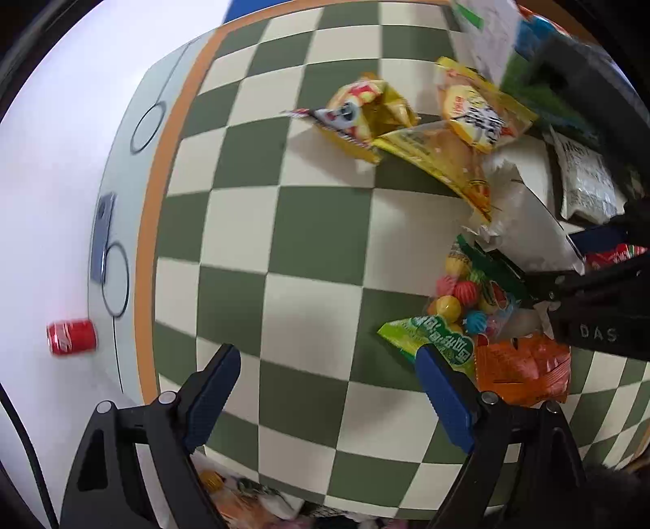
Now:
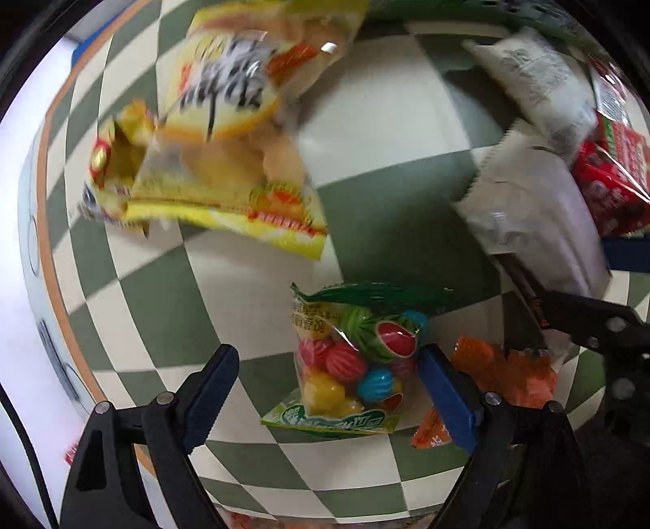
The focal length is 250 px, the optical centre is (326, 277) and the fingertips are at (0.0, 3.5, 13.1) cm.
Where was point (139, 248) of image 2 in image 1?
[324, 172]
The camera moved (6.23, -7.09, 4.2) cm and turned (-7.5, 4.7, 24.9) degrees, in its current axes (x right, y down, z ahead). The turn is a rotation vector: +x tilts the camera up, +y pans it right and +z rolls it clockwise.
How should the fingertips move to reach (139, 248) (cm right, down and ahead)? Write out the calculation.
Match in image 1: (324, 172)
Lens distortion: too large to triangulate
Estimated depth ≈ 12.1 cm
Right of the camera ≈ -11.5 cm
Down from the camera ≈ -1.7 cm
From the fingertips = (right, down, depth) − fingertips = (-11.5, -1.7, 12.1) − (0.0, 3.5, 13.1) = (-11.5, -5.2, -1.0) cm
Is that point where the fingertips would close? no
